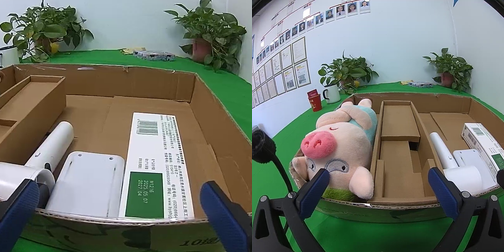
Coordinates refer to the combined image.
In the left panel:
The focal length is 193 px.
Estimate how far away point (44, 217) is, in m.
0.108
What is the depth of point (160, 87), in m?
0.422
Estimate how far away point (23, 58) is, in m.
0.925
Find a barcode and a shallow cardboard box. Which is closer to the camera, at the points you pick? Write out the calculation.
Barcode: pixel (147, 127), depth: about 25.8 cm
Shallow cardboard box: pixel (236, 134), depth: about 19.9 cm
Depths: 19.9 < 25.8
Closer to the camera: shallow cardboard box
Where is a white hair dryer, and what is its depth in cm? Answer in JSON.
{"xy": [42, 159], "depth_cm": 19.1}
